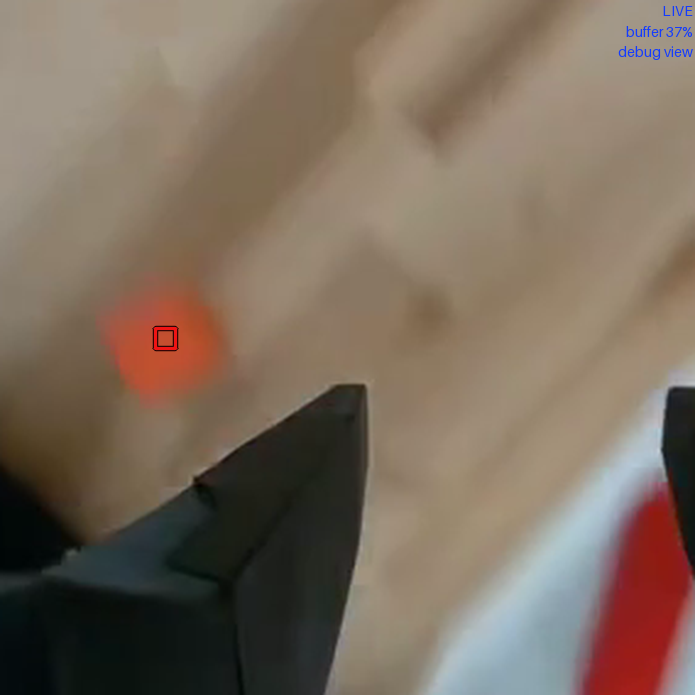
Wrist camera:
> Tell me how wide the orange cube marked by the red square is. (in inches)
about 1.7 in
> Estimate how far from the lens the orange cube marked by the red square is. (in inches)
about 12.2 in
